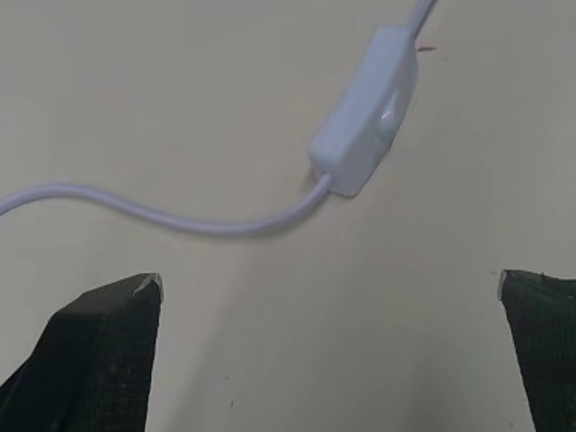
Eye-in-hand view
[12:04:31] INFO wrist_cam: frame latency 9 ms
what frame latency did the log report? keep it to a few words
9 ms
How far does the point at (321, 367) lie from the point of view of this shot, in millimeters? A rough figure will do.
Maybe 174 millimeters.
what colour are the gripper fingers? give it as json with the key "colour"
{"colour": "black"}
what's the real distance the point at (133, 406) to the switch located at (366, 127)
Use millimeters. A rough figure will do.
Roughly 127 millimeters in a straight line.
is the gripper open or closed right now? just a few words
it's open
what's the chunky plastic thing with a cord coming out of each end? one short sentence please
it's an inline cord switch.
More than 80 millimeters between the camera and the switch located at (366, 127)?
yes
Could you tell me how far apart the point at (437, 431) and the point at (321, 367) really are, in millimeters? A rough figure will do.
I'd say 37 millimeters.
